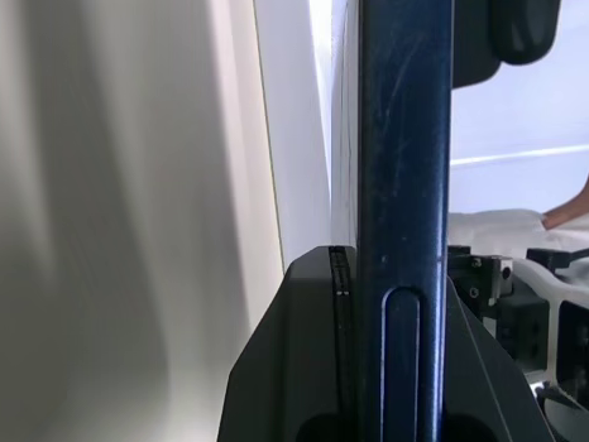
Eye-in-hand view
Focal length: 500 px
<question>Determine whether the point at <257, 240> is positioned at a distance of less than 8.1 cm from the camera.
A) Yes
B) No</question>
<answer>B)</answer>
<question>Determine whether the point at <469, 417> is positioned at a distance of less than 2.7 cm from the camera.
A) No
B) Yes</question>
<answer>A)</answer>
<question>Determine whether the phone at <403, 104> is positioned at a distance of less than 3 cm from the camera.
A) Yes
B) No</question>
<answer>B)</answer>
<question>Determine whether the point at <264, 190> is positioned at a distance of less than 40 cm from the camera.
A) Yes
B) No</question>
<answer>A)</answer>
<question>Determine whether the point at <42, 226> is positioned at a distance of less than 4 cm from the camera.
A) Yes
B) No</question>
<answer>B)</answer>
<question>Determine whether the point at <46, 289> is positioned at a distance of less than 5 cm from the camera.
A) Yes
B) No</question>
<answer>B)</answer>
